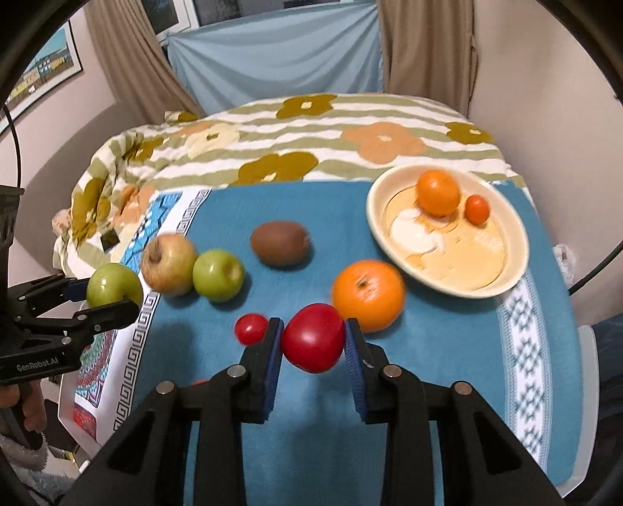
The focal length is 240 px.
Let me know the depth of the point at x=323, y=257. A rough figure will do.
Roughly 256 millimetres.

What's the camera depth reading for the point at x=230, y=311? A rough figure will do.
Roughly 235 millimetres.

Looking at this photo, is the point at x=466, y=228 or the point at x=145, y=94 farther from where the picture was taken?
The point at x=145, y=94.

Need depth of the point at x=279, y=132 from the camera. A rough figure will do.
Roughly 823 millimetres.

